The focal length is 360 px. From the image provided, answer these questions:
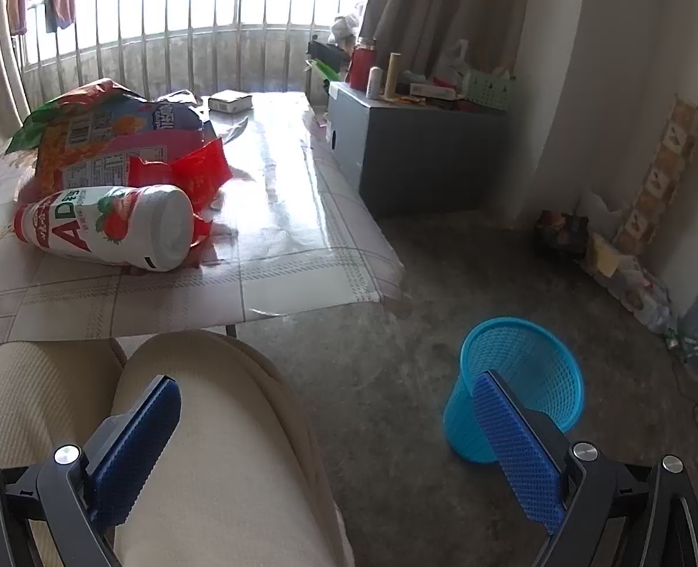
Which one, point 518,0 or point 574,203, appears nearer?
point 518,0

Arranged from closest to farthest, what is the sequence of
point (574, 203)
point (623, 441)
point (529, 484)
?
point (529, 484)
point (623, 441)
point (574, 203)

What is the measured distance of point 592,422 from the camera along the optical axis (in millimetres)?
521

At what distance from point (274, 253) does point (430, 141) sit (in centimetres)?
70.0

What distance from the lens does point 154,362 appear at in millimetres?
175

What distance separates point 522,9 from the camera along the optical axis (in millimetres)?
693

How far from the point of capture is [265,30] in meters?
1.242

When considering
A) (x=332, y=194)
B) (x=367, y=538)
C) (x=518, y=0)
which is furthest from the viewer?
(x=518, y=0)

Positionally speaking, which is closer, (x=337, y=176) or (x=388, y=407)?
(x=337, y=176)

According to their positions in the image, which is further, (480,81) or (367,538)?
(480,81)

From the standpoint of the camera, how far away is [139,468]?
0.239 feet

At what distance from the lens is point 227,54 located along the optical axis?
1.282 m

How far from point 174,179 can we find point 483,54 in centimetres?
92.5

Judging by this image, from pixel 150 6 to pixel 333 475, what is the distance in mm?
1693

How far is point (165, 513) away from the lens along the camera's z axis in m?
0.112

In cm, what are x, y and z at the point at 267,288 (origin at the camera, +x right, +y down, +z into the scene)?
(-4.4, 0.3, 19.6)

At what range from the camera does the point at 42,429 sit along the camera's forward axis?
122 millimetres

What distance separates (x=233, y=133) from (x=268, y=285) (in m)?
0.196

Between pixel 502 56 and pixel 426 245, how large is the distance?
59.2cm

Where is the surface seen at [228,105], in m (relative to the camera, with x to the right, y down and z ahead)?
(-0.152, -0.226, 0.404)

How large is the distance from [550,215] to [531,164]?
14.9 cm

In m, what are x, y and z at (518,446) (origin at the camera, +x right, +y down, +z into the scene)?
(0.043, 0.042, 0.079)

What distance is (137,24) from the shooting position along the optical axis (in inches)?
40.64
